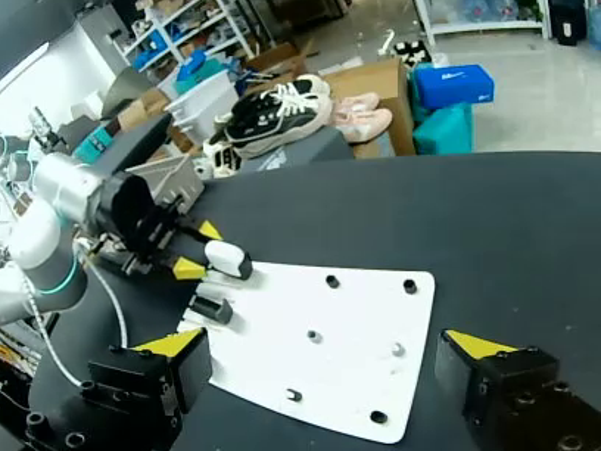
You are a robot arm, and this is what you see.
In this image, the depth of the spot at (326, 345) is roughly 0.3m.
From the lens, the spot at (423, 43) is about 1.3m away.
Looking through the camera, the spot at (419, 37) is about 2.5m away.
Looking at the spot at (249, 53) and the spot at (497, 120), the camera sits closer to the spot at (497, 120).
The distance from the spot at (249, 53) to the spot at (489, 6) is 2.7m.
Looking at the spot at (523, 298) and the spot at (489, 6), what sits nearer the lens is the spot at (523, 298).
